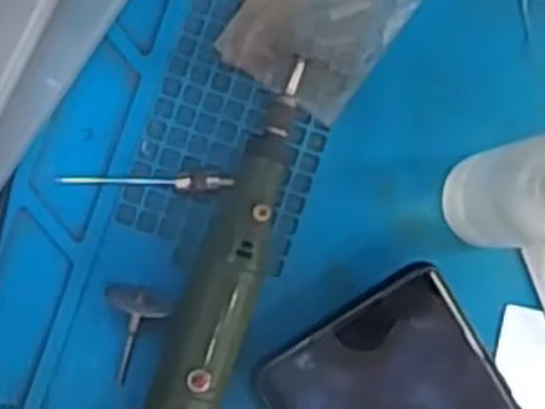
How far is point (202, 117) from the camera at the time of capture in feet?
1.120

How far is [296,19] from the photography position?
1.133 feet

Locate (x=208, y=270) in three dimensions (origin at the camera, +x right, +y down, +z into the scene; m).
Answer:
(-0.022, 0.022, 0.321)

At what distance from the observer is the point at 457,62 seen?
35.6 centimetres

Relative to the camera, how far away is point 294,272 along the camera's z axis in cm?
34.5

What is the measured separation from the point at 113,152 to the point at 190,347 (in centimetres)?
7.4

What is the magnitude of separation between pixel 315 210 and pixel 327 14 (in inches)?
2.81

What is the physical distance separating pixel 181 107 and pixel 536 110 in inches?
5.19

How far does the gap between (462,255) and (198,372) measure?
109 mm

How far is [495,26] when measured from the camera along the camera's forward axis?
35.8 cm

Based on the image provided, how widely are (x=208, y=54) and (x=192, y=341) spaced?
103mm

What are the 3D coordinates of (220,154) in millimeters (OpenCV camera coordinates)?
(-19, -18, 343)

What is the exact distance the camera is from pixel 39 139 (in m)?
0.330

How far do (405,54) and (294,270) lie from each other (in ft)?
0.293

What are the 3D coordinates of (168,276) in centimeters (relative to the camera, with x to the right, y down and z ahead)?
(-3.7, 2.6, 33.8)

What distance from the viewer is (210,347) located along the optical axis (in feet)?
1.046

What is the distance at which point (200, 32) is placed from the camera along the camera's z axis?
0.341m

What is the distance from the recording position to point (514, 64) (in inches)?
14.12
